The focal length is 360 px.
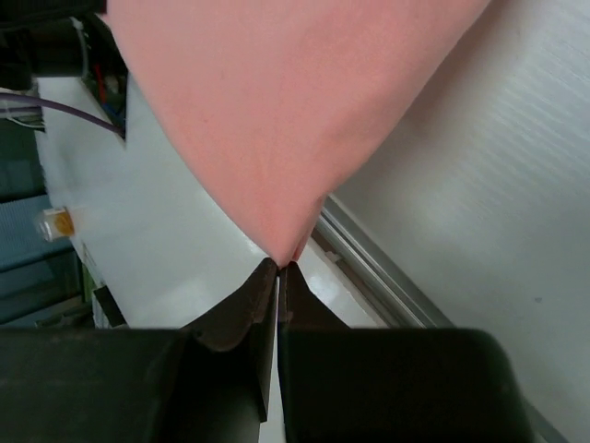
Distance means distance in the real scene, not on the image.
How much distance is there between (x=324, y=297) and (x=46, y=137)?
783 millimetres

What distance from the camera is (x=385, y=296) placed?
0.206 metres

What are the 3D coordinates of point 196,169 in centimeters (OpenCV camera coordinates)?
(-4.9, -2.8, 17.8)

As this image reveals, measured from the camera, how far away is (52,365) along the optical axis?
0.031 m

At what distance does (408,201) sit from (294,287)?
9.5 cm

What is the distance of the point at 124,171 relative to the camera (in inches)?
17.98

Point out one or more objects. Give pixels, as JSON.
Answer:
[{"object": "pink cloth", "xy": [286, 91]}]

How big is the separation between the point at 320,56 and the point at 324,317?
0.112 metres

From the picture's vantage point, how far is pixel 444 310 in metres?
0.180

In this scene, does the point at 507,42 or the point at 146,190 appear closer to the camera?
the point at 507,42

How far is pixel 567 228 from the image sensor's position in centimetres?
13.2

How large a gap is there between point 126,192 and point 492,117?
1.481ft

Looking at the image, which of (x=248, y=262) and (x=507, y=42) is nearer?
(x=507, y=42)

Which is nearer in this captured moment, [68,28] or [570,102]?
[570,102]

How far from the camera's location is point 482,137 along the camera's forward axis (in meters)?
0.144

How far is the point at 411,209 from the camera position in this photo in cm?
17.7

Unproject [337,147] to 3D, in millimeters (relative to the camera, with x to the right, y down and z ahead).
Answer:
(17, -32, 143)

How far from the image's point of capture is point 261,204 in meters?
0.154
